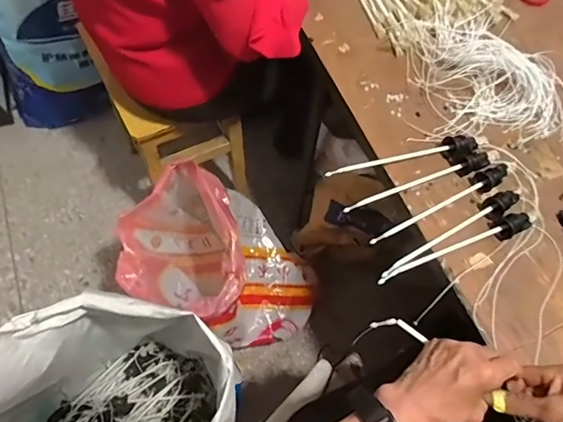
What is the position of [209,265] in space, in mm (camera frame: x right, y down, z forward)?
(-165, 124, 1023)

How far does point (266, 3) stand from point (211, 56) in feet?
0.495

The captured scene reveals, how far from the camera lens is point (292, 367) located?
1.110 m

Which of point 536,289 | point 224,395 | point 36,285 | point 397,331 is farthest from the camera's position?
point 36,285

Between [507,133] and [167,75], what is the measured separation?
53.4cm

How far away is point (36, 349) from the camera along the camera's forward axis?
68.5cm

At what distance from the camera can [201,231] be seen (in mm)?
1020

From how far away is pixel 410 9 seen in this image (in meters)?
0.733

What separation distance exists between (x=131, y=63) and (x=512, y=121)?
593 mm

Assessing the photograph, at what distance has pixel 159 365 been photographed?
38.33 inches

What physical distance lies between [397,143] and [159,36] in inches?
15.01

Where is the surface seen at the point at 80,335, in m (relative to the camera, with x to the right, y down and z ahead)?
(-0.339, 0.209, 0.756)

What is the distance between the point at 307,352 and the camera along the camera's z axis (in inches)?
44.29

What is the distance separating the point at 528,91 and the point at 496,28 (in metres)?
0.153

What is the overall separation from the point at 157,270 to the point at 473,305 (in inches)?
22.61

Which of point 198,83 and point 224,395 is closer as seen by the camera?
point 224,395

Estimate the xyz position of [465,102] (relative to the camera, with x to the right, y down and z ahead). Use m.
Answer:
(0.274, -0.162, 0.672)

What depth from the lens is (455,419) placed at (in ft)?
1.337

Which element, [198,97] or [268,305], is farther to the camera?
[268,305]

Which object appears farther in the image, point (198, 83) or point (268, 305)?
point (268, 305)

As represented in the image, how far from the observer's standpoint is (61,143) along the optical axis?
4.403 feet

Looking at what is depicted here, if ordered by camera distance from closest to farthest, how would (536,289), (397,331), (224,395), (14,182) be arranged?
(536,289), (224,395), (397,331), (14,182)

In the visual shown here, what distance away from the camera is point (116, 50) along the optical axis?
695 millimetres
